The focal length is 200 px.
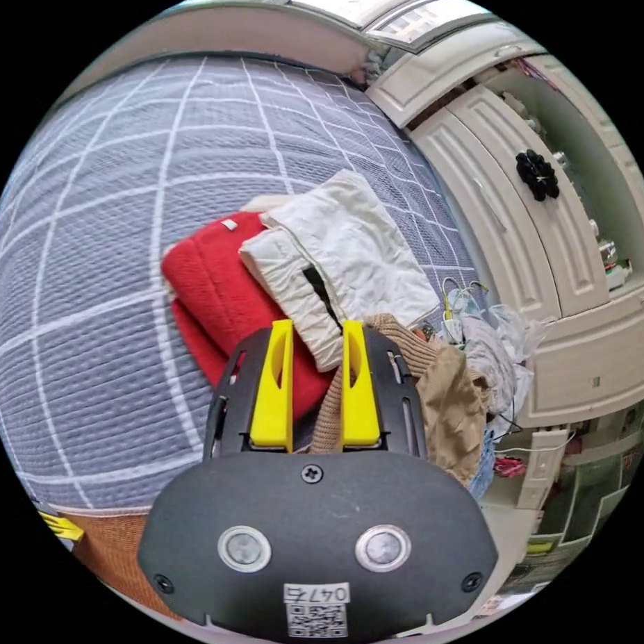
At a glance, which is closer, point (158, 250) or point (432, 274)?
point (158, 250)

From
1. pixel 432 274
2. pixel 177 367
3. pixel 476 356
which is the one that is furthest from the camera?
pixel 432 274

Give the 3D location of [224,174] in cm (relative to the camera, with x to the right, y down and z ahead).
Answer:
(-14.3, -21.5, 21.8)

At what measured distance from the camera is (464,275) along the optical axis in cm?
53.3

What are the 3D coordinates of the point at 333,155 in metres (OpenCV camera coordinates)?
(0.022, -0.374, 0.348)

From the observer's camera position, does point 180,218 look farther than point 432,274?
No

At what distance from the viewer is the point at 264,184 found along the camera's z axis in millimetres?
245

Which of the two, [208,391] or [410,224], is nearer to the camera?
[208,391]

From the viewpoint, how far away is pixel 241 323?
0.160 metres

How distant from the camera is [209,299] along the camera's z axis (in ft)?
0.508

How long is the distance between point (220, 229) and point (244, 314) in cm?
9.0

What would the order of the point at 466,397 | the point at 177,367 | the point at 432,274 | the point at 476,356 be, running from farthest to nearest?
the point at 432,274 > the point at 476,356 > the point at 466,397 > the point at 177,367

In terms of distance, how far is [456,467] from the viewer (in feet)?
0.741

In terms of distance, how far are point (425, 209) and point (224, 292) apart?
0.629 metres

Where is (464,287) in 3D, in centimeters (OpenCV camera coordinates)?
(44.3, -11.1, 51.0)

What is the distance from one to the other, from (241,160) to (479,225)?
0.794m

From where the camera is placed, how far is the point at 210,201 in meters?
0.203

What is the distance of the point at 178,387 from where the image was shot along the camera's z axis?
15.4 centimetres

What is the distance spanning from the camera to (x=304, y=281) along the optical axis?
0.602 ft

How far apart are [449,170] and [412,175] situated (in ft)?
0.678

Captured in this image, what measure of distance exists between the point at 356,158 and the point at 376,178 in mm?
76

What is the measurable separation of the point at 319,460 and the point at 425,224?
610mm

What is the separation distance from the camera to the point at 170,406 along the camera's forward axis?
14.5 centimetres
